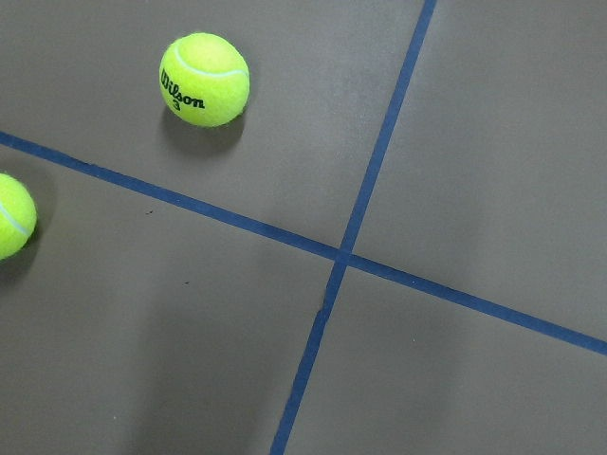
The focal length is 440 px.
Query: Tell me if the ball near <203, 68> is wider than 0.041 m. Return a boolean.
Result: True
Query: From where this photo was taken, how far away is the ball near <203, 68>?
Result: 0.308 m.
